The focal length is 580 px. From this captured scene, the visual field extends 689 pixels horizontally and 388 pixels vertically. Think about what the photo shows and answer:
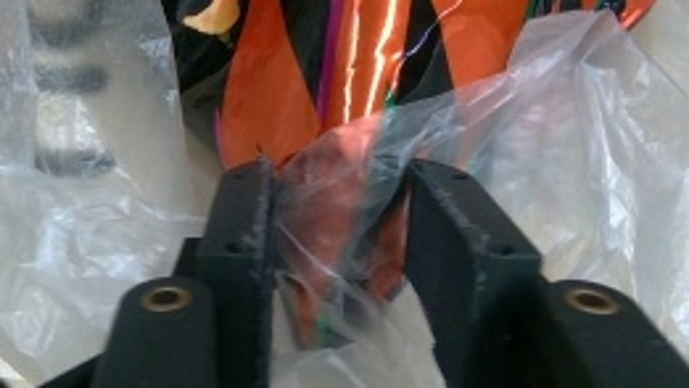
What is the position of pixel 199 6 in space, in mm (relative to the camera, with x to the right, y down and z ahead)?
(-30, -39, 114)

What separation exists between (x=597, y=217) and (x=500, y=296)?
9.1cm

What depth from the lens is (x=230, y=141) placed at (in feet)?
0.382

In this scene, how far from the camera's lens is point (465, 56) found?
0.125 meters

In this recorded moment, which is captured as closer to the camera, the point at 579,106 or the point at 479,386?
the point at 479,386

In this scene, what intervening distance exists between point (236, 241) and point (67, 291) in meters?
0.061

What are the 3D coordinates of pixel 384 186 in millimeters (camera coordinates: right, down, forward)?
(7, -2, 109)

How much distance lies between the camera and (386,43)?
0.121 meters

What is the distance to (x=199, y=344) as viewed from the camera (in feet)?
0.203

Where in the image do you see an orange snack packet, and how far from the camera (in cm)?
[368,1], 11.9 cm

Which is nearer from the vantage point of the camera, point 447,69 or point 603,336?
point 603,336

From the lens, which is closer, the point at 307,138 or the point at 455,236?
the point at 455,236

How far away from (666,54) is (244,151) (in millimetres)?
147

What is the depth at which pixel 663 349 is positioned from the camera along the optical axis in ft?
0.213

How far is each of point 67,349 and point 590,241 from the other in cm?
12.8

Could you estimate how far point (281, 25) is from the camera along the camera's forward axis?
4.77 inches

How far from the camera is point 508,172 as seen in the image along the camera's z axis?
0.151 metres

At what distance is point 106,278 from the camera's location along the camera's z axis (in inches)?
4.66
